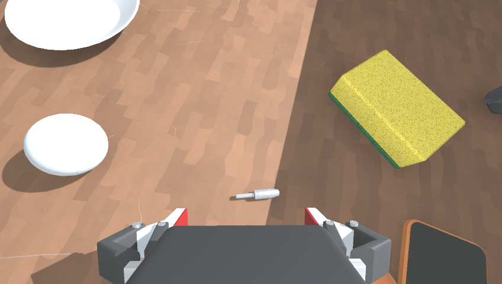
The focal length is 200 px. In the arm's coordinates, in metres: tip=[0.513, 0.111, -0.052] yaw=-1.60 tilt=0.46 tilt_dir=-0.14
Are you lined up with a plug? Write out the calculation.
Plug: at (260, 194)
Where the gripper would land: (244, 217)
Offset right in the picture ≈ 0.014 m
Offset up in the picture ≈ 0.021 m
Picture right, in the arm's axes = (cos(yaw), sin(yaw)) = (cos(-1.60), sin(-1.60)) = (-0.029, -1.000)
Picture up, in the arm's axes = (-sin(yaw), cos(yaw)) = (1.000, -0.029)
Move = offset right · picture right + offset up · picture up = 0.014 · (-0.029, -1.000) + 0.021 · (1.000, -0.029) = (0.021, -0.015) m
Goal = tip + move = (0.513, 0.111) + (0.021, -0.015) = (0.534, 0.096) m
Distance to move = √(0.021² + (-0.015)²) = 0.026 m
Lined up (within 0.02 m)? 0.026 ≥ 0.02, so no
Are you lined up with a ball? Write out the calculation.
Ball: at (66, 144)
Where the gripper would land: (244, 217)
Offset right in the picture ≈ -0.137 m
Offset up in the picture ≈ 0.053 m
Picture right, in the arm's axes = (cos(yaw), sin(yaw)) = (cos(-1.60), sin(-1.60)) = (-0.029, -1.000)
Picture up, in the arm's axes = (-sin(yaw), cos(yaw)) = (1.000, -0.029)
Move = offset right · picture right + offset up · picture up = -0.137 · (-0.029, -1.000) + 0.053 · (1.000, -0.029) = (0.057, 0.135) m
Goal = tip + move = (0.513, 0.111) + (0.057, 0.135) = (0.570, 0.246) m
Distance to move = √(0.057² + 0.135²) = 0.147 m
Lined up (within 0.02 m)? 0.147 ≥ 0.02, so no
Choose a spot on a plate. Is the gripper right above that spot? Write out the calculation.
Plate: at (68, 21)
Where the gripper would land: (244, 217)
Offset right in the picture ≈ -0.220 m
Offset up in the picture ≈ 0.229 m
Picture right, in the arm's axes = (cos(yaw), sin(yaw)) = (cos(-1.60), sin(-1.60)) = (-0.029, -1.000)
Picture up, in the arm's axes = (-sin(yaw), cos(yaw)) = (1.000, -0.029)
Move = offset right · picture right + offset up · picture up = -0.220 · (-0.029, -1.000) + 0.229 · (1.000, -0.029) = (0.235, 0.213) m
Goal = tip + move = (0.513, 0.111) + (0.235, 0.213) = (0.748, 0.324) m
Distance to move = √(0.235² + 0.213²) = 0.317 m
Lined up (within 0.02 m)? 0.317 ≥ 0.02, so no
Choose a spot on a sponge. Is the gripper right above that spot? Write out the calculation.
Sponge: at (395, 110)
Where the gripper would land: (244, 217)
Offset right in the picture ≈ 0.148 m
Offset up in the picture ≈ 0.100 m
Picture right, in the arm's axes = (cos(yaw), sin(yaw)) = (cos(-1.60), sin(-1.60)) = (-0.029, -1.000)
Picture up, in the arm's axes = (-sin(yaw), cos(yaw)) = (1.000, -0.029)
Move = offset right · picture right + offset up · picture up = 0.148 · (-0.029, -1.000) + 0.100 · (1.000, -0.029) = (0.096, -0.151) m
Goal = tip + move = (0.513, 0.111) + (0.096, -0.151) = (0.609, -0.040) m
Distance to move = √(0.096² + (-0.151)²) = 0.179 m
Lined up (within 0.02 m)? 0.179 ≥ 0.02, so no
